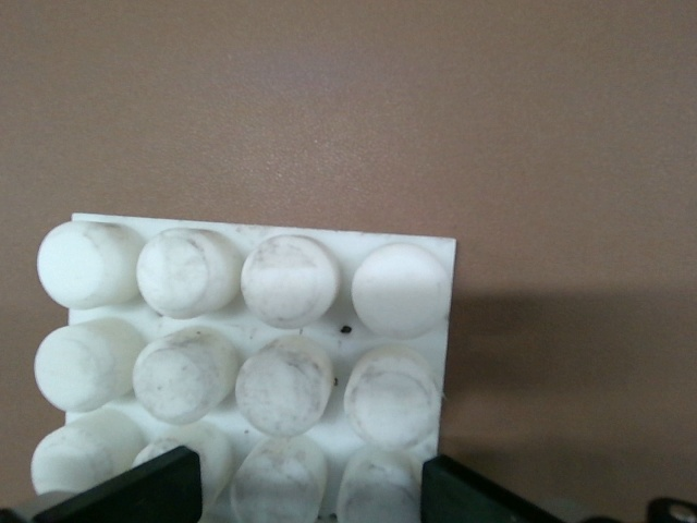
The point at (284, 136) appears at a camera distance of 5.6 in.
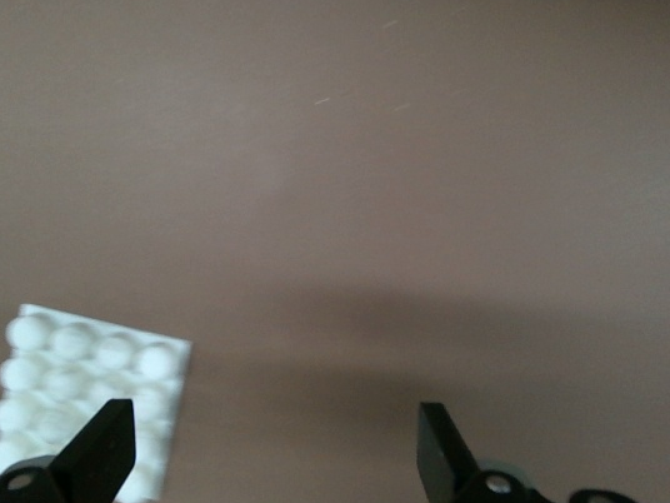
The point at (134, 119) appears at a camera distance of 13.9 in.
